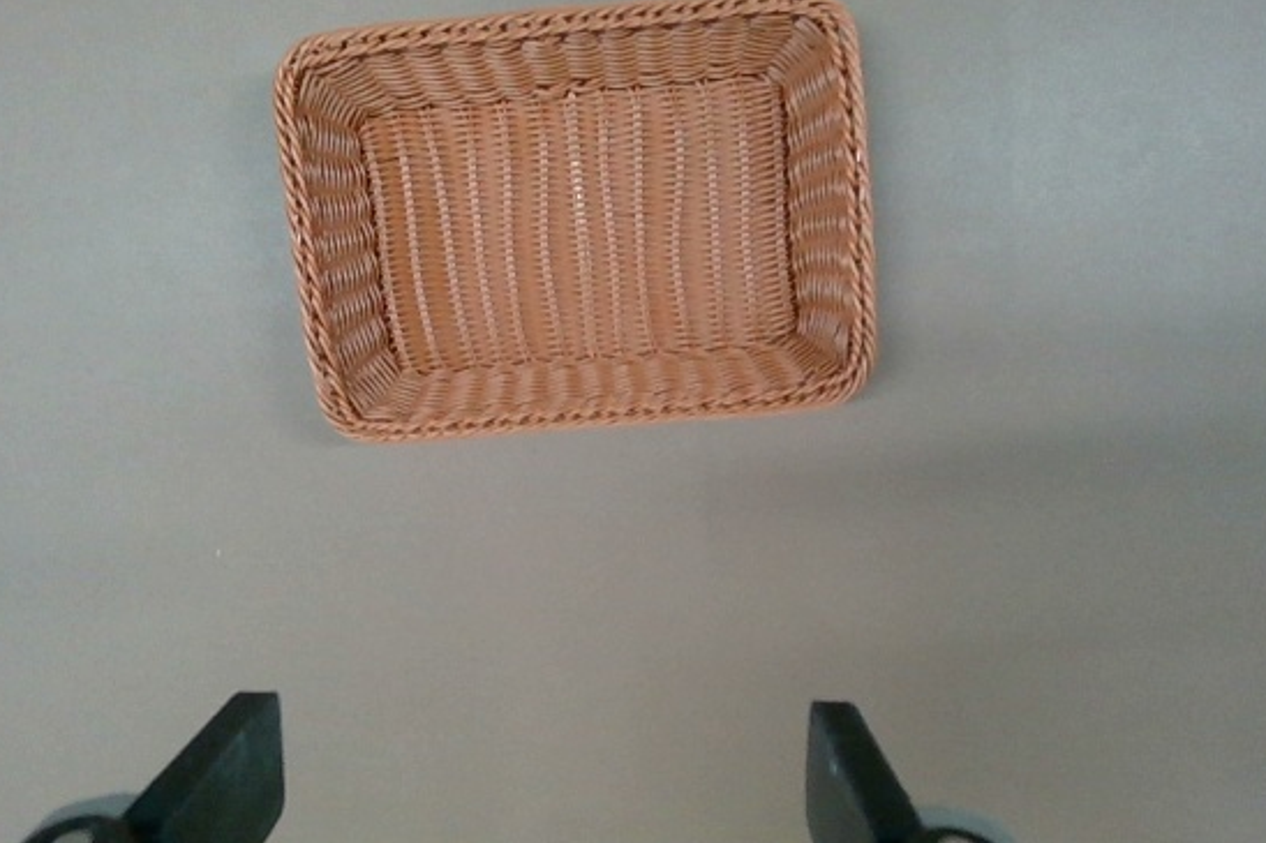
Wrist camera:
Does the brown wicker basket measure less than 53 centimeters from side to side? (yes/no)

Yes.

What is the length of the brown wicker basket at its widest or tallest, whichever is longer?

About 34.3 centimeters, I think.

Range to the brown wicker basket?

I'd say 58.7 centimeters.

